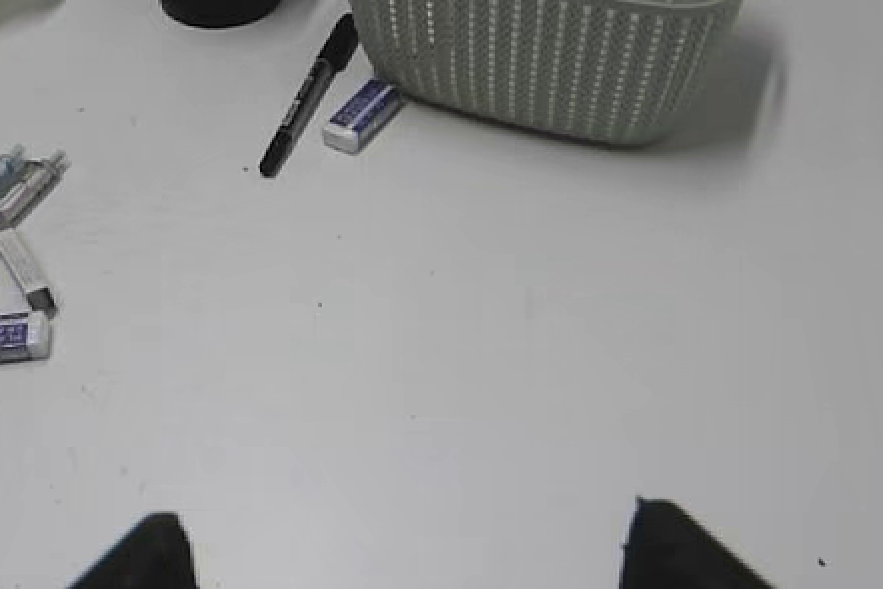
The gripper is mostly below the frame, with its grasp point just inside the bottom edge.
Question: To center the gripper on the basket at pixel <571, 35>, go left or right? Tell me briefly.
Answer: Right, that's it.

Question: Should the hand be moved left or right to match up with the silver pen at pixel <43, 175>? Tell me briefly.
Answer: Left!

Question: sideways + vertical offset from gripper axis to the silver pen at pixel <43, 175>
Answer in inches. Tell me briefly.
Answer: It's 7.1 inches left and 1.6 inches down.

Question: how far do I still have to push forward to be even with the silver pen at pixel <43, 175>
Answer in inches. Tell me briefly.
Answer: Looks like 15.8 inches.

